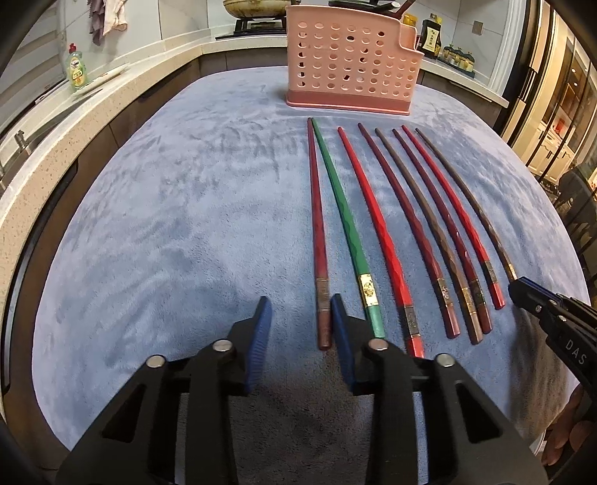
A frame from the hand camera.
So how far away from us is the spot at [277, 411] in this picture? -> 0.091 m.
Please tell me the depth of the green chopstick at [346, 223] as seen from the camera. -> It's 0.155 m away.
checking depth order, the pink perforated utensil holder at [350, 63] or the spot at [442, 78] nearer the camera? -> The pink perforated utensil holder at [350, 63] sits closer.
Does the spot at [327, 397] fall at a range of less than 0.07 m from the camera? -> no
Checking: how far is the spot at [168, 92] from my camera right now? -> Maybe 0.392 m.
Can you tell if the spot at [356, 372] is more than 0.15 m away from the camera? -> no
Can you tell how far the spot at [146, 125] is from the camera? -> The depth is 0.260 m.
